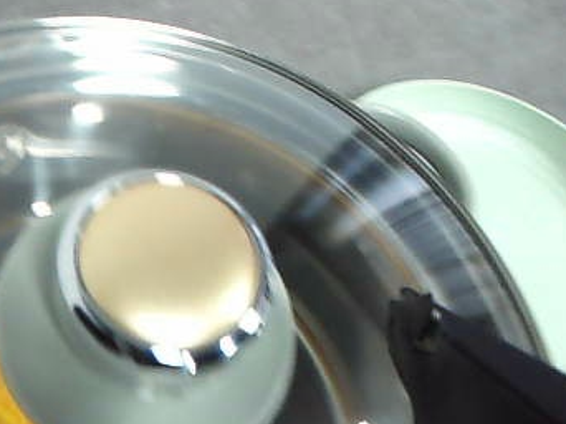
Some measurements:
fingertip-to-lid knob at [166, 297] lateral offset = Left 0.2 cm
